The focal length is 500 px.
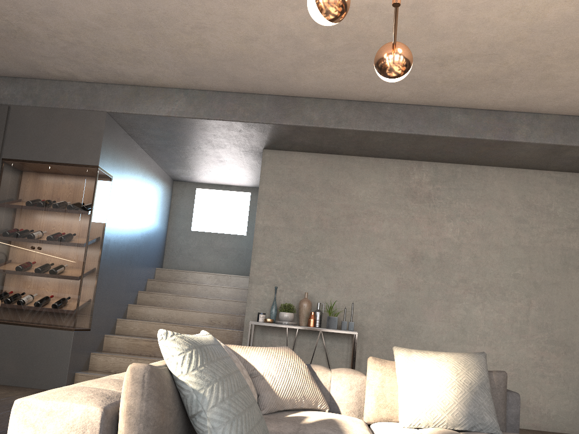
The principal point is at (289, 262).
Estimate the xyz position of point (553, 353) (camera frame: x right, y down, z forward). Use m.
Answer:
(2.75, 0.95, 5.20)

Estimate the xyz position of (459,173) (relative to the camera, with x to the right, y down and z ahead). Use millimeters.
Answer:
(1874, -979, 5490)

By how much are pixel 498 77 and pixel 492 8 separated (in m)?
0.97

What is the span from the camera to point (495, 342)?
17.2 feet

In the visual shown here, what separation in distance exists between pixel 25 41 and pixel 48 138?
939mm

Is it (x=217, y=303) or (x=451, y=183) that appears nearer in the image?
(x=451, y=183)

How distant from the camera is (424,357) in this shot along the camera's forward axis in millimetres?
2776

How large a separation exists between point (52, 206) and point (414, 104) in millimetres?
3673

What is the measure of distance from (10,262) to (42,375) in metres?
1.15

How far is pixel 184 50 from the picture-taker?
4259mm

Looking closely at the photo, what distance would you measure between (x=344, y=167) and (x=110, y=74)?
257cm

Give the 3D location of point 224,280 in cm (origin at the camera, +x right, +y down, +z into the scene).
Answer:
(-90, 24, 686)

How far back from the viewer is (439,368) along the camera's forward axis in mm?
2706

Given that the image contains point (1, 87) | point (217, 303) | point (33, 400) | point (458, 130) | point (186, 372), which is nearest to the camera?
point (33, 400)

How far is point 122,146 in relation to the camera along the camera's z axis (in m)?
5.45

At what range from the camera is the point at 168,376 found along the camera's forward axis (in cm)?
145

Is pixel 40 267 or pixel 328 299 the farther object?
pixel 328 299

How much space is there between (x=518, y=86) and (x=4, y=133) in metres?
4.90

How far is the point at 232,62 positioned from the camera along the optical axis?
4.39m

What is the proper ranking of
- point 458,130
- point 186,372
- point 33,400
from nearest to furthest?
point 33,400 → point 186,372 → point 458,130

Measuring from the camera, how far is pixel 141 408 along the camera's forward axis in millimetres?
1292

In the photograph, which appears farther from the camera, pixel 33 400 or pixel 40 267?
pixel 40 267

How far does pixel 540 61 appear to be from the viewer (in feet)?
12.8
